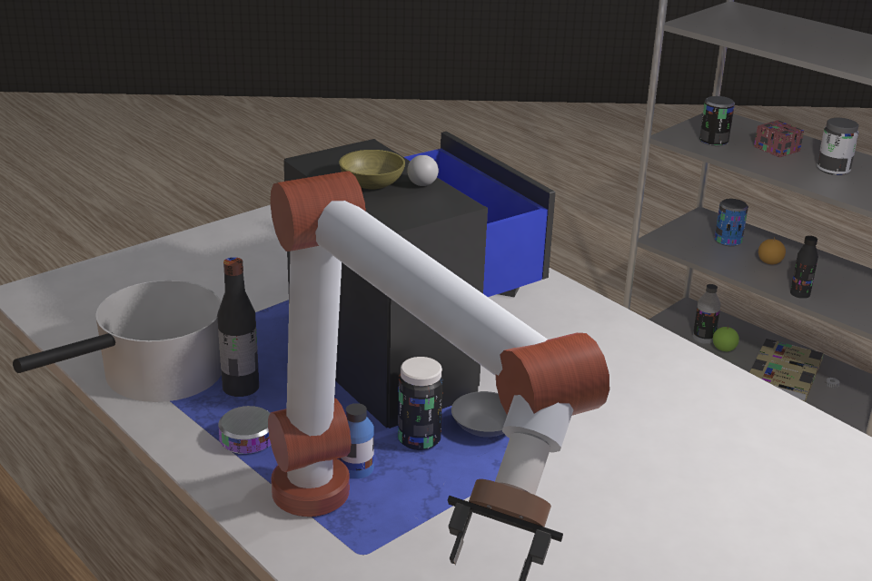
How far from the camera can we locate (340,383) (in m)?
1.959

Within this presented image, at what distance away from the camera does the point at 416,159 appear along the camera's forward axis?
5.979ft

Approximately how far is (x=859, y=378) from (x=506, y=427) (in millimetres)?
2202

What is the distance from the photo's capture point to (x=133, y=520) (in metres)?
2.605

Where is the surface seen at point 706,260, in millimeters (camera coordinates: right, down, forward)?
(702, -77, 3094)

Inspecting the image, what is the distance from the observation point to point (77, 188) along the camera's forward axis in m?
4.124

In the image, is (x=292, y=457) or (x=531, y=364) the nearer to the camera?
(x=531, y=364)

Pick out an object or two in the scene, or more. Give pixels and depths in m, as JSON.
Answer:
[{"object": "bottle", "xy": [360, 442], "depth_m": 1.715}, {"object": "jar", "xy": [420, 403], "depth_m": 1.763}]

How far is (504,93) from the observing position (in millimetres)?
4997

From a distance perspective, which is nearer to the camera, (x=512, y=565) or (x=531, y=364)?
(x=531, y=364)

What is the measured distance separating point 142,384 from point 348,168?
1.556ft

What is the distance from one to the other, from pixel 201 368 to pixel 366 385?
27.1 centimetres

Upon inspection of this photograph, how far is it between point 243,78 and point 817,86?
2407 millimetres

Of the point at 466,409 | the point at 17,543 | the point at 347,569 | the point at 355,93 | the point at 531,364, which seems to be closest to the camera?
the point at 531,364

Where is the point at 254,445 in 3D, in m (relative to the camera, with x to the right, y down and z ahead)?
(-0.271, 0.232, 1.782)

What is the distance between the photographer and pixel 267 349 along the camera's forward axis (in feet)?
6.737

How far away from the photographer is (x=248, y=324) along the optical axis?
1.868m

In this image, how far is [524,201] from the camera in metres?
1.907
